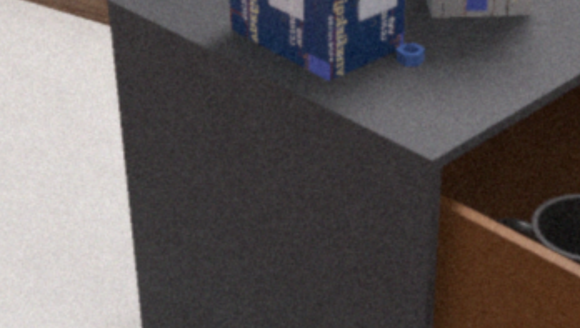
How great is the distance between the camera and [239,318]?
36.30 inches

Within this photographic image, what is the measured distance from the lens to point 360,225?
2.519 feet

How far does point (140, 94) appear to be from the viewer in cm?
89.9

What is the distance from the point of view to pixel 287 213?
822mm

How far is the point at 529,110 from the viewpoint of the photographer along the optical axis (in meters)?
0.751

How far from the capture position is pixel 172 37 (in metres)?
0.840

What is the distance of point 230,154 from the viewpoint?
2.768 ft
